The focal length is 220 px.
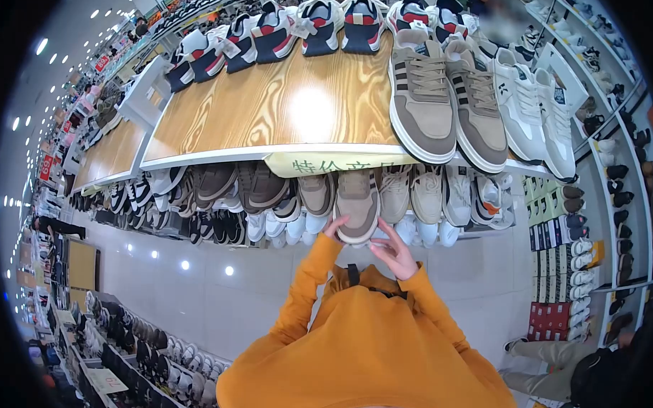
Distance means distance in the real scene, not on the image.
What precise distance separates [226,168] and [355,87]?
0.47 m

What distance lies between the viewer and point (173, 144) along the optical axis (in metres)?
0.44

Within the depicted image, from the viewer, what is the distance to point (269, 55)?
0.43 meters

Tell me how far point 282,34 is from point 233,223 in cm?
95.4

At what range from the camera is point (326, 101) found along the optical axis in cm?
39.5

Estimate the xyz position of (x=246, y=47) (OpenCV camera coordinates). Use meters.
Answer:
(-0.211, -0.408, 0.436)

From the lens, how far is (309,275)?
0.44m

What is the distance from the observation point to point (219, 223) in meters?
1.10

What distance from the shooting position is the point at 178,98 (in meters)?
0.51

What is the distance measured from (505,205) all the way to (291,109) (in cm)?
109.3

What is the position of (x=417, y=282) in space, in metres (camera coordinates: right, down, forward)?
(0.186, 0.161, 0.403)

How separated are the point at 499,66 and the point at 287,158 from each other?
477 millimetres

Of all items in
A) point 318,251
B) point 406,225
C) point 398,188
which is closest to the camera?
point 318,251

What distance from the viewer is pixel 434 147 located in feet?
0.94

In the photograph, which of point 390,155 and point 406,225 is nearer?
point 390,155

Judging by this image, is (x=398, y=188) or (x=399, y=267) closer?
(x=399, y=267)

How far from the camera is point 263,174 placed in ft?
1.91

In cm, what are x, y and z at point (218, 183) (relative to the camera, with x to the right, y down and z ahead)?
(-33.5, -6.4, 62.4)

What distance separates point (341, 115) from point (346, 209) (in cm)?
19.2

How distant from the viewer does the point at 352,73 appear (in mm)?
407

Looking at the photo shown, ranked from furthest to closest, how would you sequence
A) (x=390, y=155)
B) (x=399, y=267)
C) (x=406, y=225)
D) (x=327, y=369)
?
(x=406, y=225)
(x=399, y=267)
(x=390, y=155)
(x=327, y=369)

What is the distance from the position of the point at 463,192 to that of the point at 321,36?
57.2 cm

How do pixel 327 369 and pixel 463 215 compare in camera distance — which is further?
pixel 463 215
